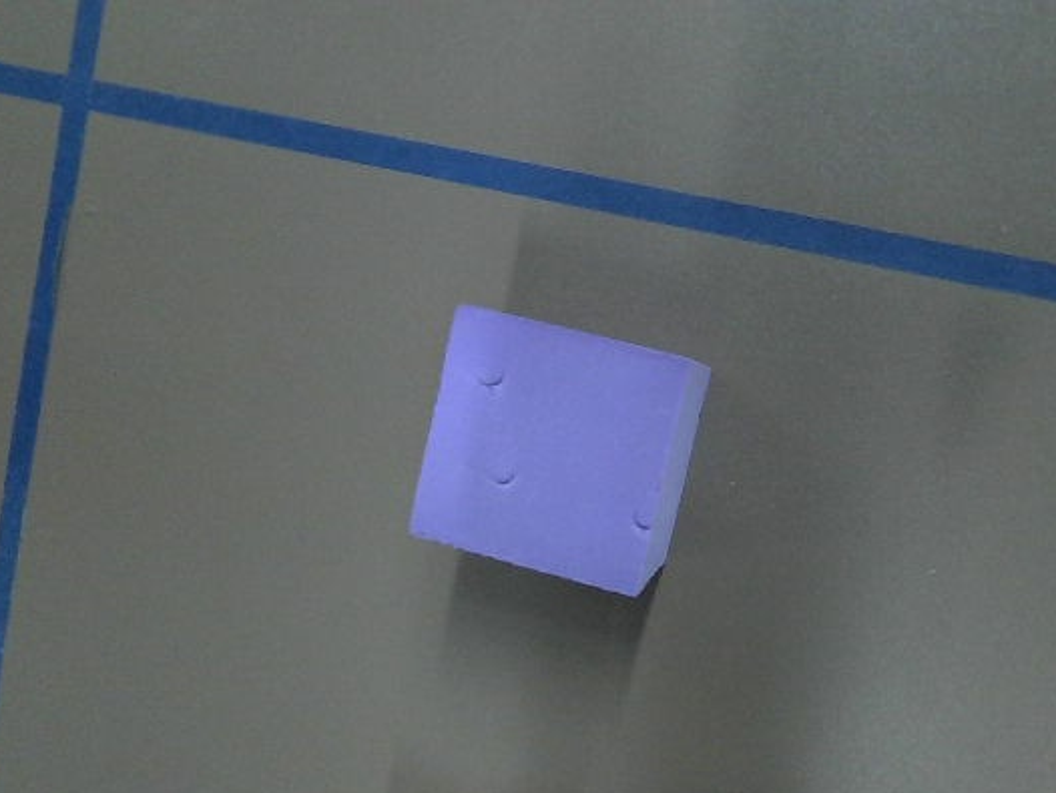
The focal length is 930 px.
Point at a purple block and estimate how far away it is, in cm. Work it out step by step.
Pixel: (563, 426)
Edges: (528, 566), (585, 334)
Span in the image = sqrt((585 - 528)**2 + (566 - 334)**2) = 239 px
True span ~ 5.9 cm
Depth = focal length * true span / span in the image = 930 * 5.9 / 239 = 23.0 cm
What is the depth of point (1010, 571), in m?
0.27
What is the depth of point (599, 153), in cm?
27.9
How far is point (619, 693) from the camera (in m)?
0.29
